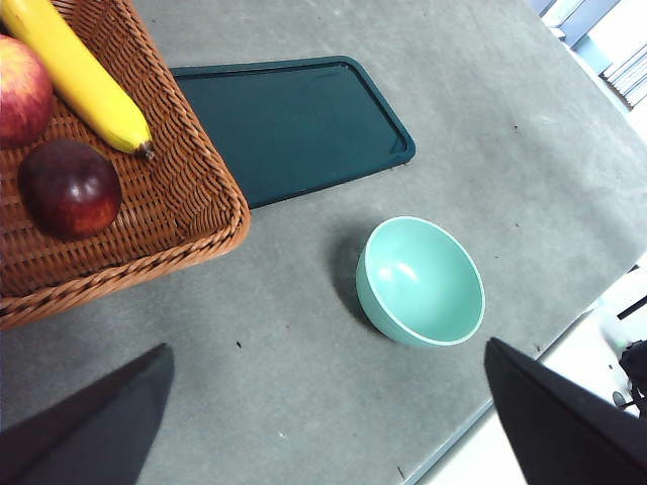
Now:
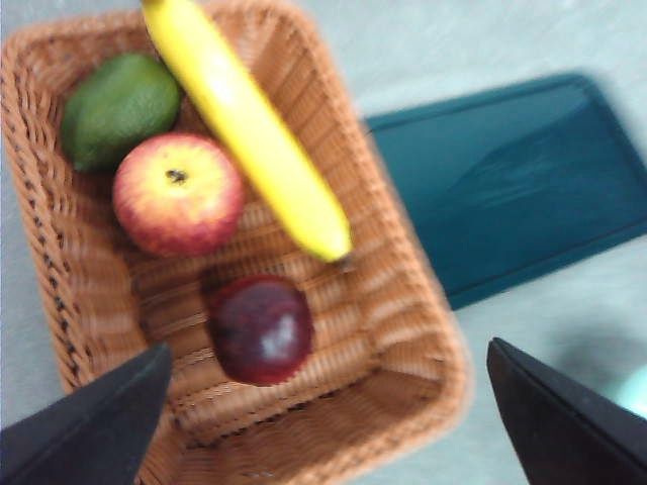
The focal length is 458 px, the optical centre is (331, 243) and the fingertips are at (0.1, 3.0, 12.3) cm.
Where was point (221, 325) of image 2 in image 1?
[28, 169]
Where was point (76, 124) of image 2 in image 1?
out of view
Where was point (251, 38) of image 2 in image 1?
out of view
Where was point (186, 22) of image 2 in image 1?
out of view
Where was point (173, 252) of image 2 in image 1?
out of view
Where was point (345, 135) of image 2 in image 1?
[146, 54]
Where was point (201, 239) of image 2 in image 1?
[13, 111]
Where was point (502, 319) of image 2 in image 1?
[291, 215]
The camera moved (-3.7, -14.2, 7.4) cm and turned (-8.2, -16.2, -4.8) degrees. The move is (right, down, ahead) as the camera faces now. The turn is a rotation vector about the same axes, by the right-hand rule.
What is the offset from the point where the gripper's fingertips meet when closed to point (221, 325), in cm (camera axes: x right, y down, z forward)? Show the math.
Same point in image 1: (28, 169)
Lens distortion: small
Without the rotation = (28, 169) rotated by (8.2, 16.2, 4.8) degrees = (190, 96)
Disparity in y = 96 - 325 = -229 px
Pixels from centre = 96 - 243 = -147 px
Depth = (focal length × move down - pixels from centre × move ahead) / disparity = (458 × (-14.2) - (-147) × 7.4) / (-229) = (-6503.6 - (-1087.8)) / (-229) = -5415.8 / (-229) = 23.6 cm
Right of the camera = (x - centre x) × depth / focal length = (221 - 331) × 23.6 / 458 = -5.7 cm
Down from the camera = (y - centre y) × depth / focal length = (325 - 243) × 23.6 / 458 = 4.2 cm
From the fingertips = (right, down, depth) - fingertips = (-5.7, 4.2, 23.6) - (0.1, 3.0, 12.3) = (-5.8, 1.2, 11.3) cm
Between the fingers? no
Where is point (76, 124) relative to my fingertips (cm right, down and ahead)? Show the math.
Same point in image 1: out of view, so can't triangulate
Depth ≈ 26.3 cm
Right of the camera = (x - centre x) × depth / focal length = (76 - 331) × 26.3 / 458 = -14.6 cm
Down from the camera = (y - centre y) × depth / focal length = (124 - 243) × 26.3 / 458 = -6.8 cm
From the fingertips = (right, down, depth) - fingertips = (-14.6, -6.8, 26.3) - (0.1, 3.0, 12.3) = (-14.7, -9.8, 14.0) cm
Between the fingers? no
